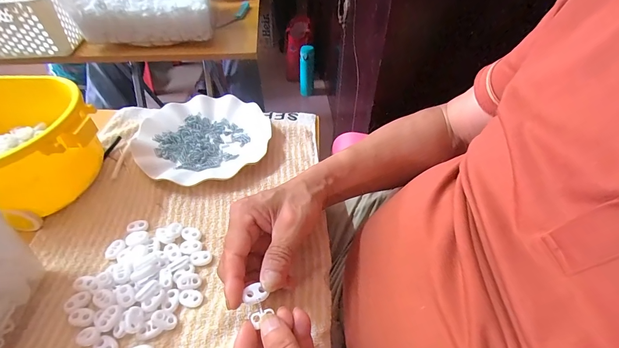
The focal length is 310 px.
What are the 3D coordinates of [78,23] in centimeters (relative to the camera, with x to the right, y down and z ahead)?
(-46.1, -30.0, 61.3)

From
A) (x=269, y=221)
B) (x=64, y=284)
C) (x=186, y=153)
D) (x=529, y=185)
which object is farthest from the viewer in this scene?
(x=186, y=153)

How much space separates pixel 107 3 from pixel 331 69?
1048mm

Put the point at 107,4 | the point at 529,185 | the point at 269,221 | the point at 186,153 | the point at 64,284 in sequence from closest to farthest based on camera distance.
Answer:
the point at 529,185 → the point at 269,221 → the point at 64,284 → the point at 186,153 → the point at 107,4

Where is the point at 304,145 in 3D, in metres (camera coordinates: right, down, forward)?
(-0.007, -0.041, 0.451)

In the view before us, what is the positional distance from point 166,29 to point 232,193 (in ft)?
1.55

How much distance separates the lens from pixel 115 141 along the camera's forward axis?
44.0 centimetres

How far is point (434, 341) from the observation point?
210 mm

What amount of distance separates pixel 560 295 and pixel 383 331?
0.12 metres

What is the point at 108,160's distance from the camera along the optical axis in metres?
0.42

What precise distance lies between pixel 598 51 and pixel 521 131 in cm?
6.2

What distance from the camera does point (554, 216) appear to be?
18.5cm

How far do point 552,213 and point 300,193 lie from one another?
0.605 ft

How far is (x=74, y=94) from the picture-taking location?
1.162 feet

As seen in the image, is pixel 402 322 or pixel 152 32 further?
pixel 152 32

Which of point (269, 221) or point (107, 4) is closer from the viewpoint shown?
point (269, 221)

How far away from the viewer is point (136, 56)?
2.117ft

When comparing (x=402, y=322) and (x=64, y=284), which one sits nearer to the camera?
(x=402, y=322)

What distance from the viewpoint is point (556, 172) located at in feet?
0.62

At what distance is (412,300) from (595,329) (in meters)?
0.10

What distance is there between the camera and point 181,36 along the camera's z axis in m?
0.68

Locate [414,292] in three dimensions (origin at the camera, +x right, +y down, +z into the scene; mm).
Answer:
(80, 90, 233)

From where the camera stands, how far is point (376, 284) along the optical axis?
264 millimetres
